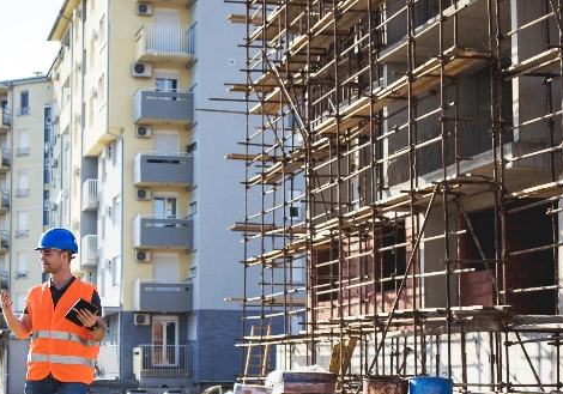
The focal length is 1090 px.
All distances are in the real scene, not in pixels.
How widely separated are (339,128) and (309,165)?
7.16 ft

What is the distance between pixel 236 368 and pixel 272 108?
55.3 feet

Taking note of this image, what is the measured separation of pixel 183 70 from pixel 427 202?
29.4m

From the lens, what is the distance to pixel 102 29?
49.0 meters

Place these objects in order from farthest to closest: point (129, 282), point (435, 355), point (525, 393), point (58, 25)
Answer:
1. point (58, 25)
2. point (129, 282)
3. point (435, 355)
4. point (525, 393)

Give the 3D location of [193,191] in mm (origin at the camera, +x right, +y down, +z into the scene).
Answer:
(-3684, -258, 45602)

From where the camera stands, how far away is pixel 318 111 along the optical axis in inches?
1188

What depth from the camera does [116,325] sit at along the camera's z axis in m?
46.8

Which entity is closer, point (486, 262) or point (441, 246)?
point (486, 262)

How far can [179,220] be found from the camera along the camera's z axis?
45.0 metres

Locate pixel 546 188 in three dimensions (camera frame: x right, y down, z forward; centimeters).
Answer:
(372, -10, 1595)

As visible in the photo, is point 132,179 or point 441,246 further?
point 132,179

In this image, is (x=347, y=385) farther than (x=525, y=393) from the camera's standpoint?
Yes

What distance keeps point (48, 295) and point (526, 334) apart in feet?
36.7

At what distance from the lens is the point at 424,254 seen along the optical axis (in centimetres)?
2209

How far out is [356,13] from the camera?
24166mm

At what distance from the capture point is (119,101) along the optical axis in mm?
46221

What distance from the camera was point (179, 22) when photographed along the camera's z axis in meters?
47.1

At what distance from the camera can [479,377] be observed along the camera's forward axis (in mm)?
18016

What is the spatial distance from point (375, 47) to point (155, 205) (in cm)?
2442

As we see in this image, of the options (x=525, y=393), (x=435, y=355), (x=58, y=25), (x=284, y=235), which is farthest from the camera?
(x=58, y=25)

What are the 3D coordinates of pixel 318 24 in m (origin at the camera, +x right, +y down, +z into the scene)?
(0.78, -3.79, 24.62)

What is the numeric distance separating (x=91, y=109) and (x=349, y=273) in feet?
93.4
